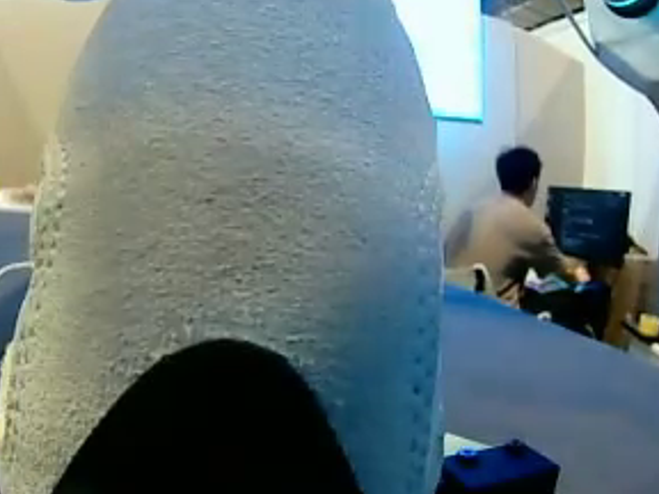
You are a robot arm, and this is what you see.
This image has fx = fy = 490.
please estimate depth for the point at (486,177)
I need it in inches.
92.3 in
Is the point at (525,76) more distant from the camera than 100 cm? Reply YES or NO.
YES
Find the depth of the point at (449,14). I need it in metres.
1.733 m
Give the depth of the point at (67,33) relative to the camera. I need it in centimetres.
209.8 cm
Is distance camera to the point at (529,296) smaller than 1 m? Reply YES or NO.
NO
